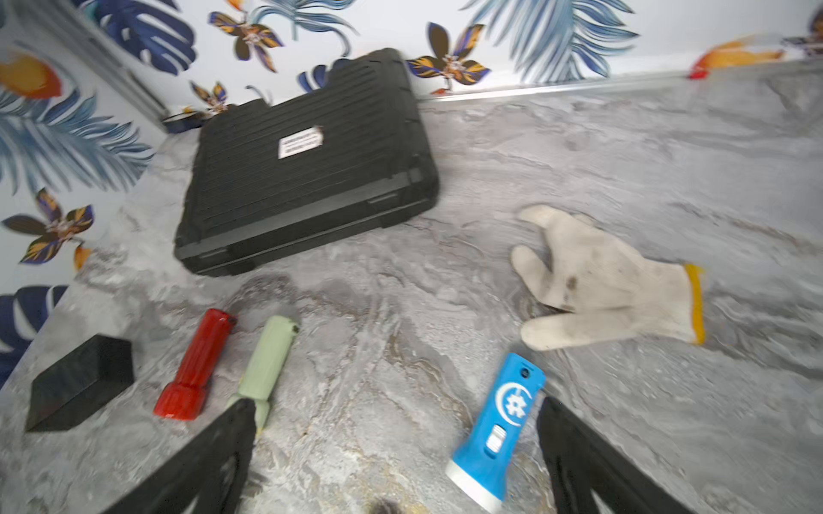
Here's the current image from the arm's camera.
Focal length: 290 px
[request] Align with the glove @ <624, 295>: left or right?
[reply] Right
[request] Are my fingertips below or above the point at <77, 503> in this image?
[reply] Above
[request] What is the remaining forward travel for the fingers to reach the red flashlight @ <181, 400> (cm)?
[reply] Around 16.4 cm
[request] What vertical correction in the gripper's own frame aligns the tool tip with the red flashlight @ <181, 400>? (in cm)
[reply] Down 20.9 cm
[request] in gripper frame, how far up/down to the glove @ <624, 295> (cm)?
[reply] Down 7.7 cm
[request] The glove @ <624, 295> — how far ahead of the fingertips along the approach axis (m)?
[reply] Around 0.178 m
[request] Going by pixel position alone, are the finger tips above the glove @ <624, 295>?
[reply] No
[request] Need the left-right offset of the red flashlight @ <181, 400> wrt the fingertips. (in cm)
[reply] Left 25.7 cm
